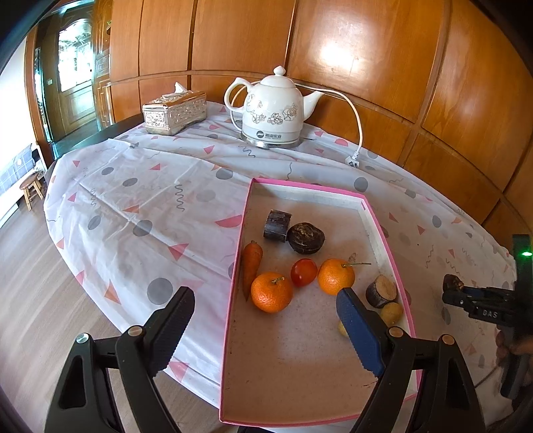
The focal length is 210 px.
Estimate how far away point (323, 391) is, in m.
0.140
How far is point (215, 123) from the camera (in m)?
0.536
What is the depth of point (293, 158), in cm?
40.0
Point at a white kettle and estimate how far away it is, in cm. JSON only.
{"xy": [271, 110], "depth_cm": 38.8}
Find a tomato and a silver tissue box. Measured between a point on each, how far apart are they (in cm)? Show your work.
Tomato: at (304, 271), depth ≈ 20.4 cm
Silver tissue box: at (173, 111), depth ≈ 43.6 cm
Difference in the image plane ≈ 45.8 cm
Depth difference = 43.6 − 20.4 = 23.2 cm
Total distance = √(difference in the image plane² + depth difference²) = √(45.8² + 23.2²) = 51.3 cm
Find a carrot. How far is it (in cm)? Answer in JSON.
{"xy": [250, 262], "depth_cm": 21.2}
